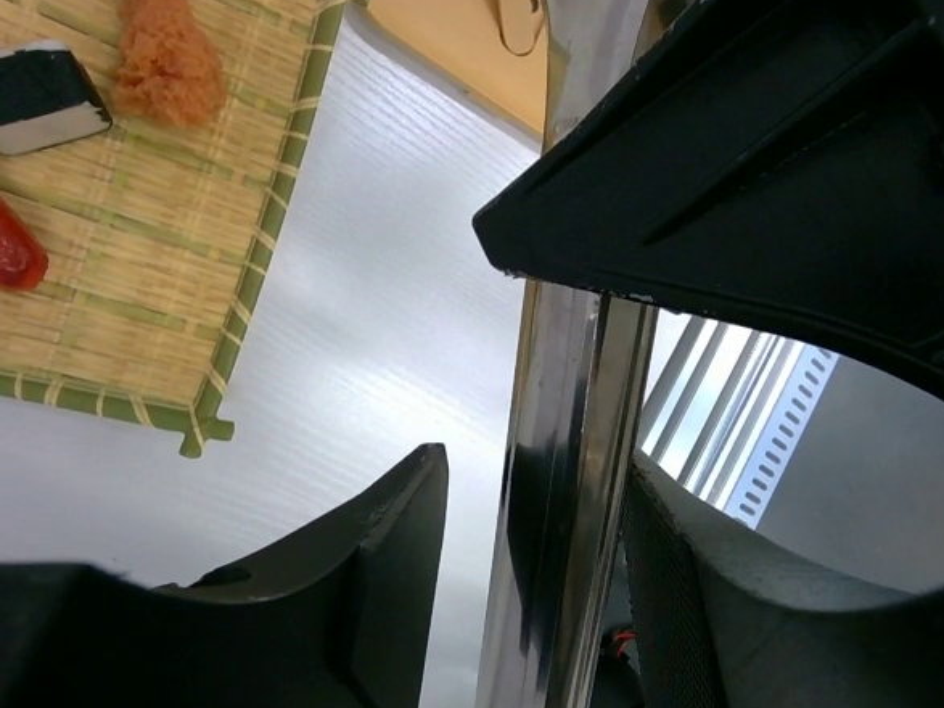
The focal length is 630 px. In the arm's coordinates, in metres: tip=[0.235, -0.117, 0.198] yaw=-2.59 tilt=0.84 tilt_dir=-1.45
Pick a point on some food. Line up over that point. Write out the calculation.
Food: at (169, 73)
Spot straight below the gripper: (526, 460)
Offset right in the picture ~ -0.080 m
Offset up in the picture ~ 0.121 m
Picture right, in the arm's axes = (cos(yaw), sin(yaw)) = (cos(-2.59), sin(-2.59)) = (-0.852, -0.524)
Picture up, in the arm's axes = (-sin(yaw), cos(yaw)) = (0.524, -0.852)
Move = offset right * picture right + offset up * picture up = -0.080 * (-0.852, -0.524) + 0.121 * (0.524, -0.852) = (0.132, -0.061) m
Goal = tip + move = (0.235, -0.117) + (0.132, -0.061) = (0.367, -0.178) m
Distance to move = sqrt(0.132**2 + (-0.061)**2) = 0.145 m
Lined up to begin with (within 0.02 m)? 0.145 >= 0.02, so no
